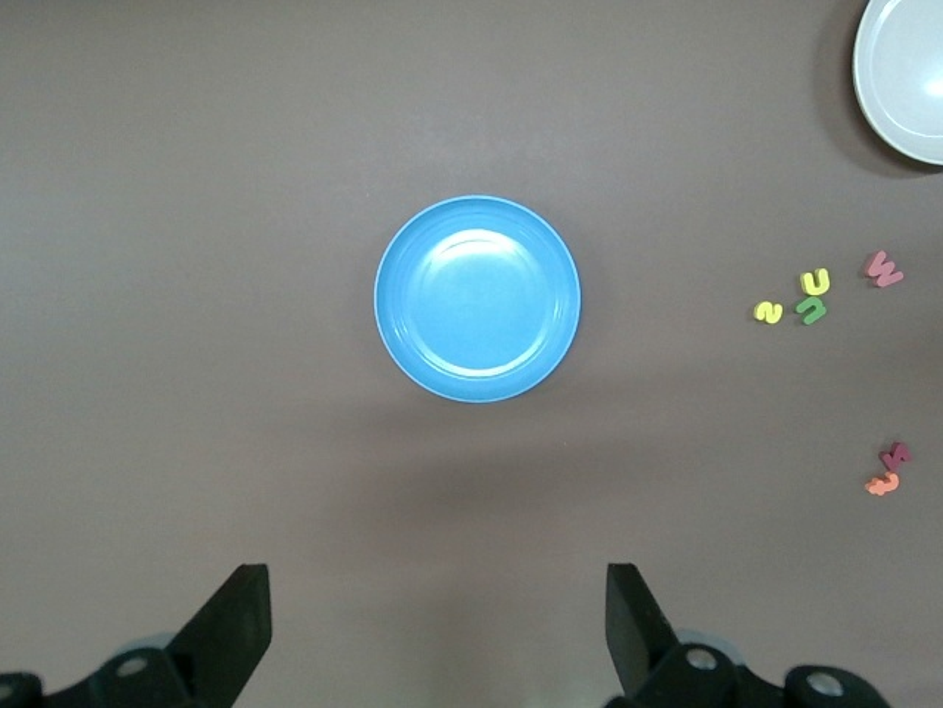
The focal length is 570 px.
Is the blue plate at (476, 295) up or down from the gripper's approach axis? Up
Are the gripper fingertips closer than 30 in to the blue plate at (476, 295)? Yes
